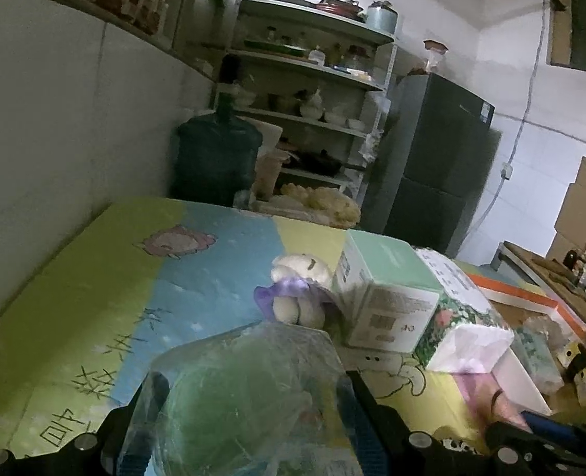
pixel of the large floral tissue pack ... 465,325
plush toy position in the image ... 298,289
